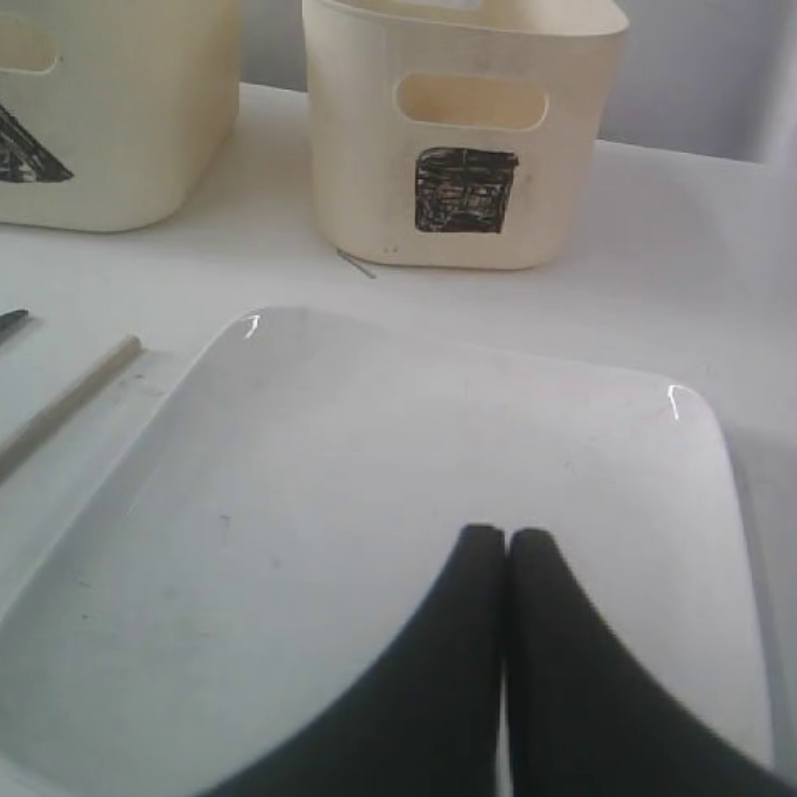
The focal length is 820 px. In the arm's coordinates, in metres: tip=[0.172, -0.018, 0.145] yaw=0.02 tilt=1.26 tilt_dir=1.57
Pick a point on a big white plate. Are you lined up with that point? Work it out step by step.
Big white plate: at (444, 430)
Spot straight below the gripper: below the picture
Gap right in the picture ≈ -0.012 m
Gap up in the picture ≈ 0.203 m
Picture right, in the arm's axes = (cos(yaw), sin(yaw)) = (cos(0.02), sin(0.02)) = (1.000, 0.020)
Picture up, in the arm's axes = (-sin(yaw), cos(yaw)) = (-0.020, 1.000)
Move = gap right × picture right + gap up × picture up = -0.012 × (1.000, 0.020) + 0.203 × (-0.020, 1.000) = (-0.016, 0.203) m
Target = tip + move = (0.172, -0.018) + (-0.016, 0.203) = (0.156, 0.185) m
Distance to move = √((-0.016)² + 0.203²) = 0.204 m
Lined up (within 0.02 m)? 0.204 ≥ 0.02, so no
